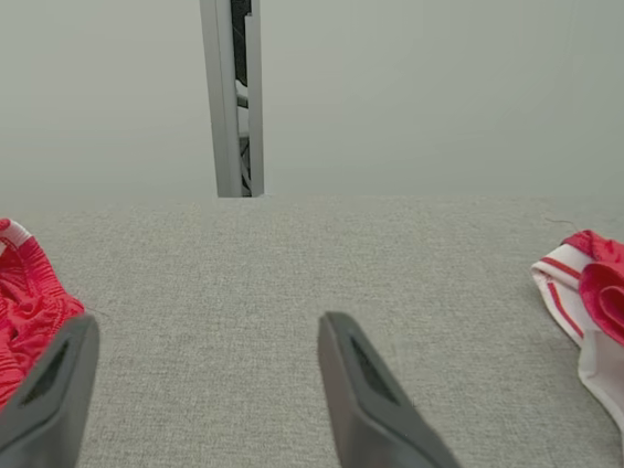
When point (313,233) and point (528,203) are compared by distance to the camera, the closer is point (313,233).
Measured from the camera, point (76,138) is 0.702 m away.
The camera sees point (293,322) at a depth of 0.287 m.
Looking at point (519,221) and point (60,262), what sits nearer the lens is point (60,262).
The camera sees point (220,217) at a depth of 0.414 m.
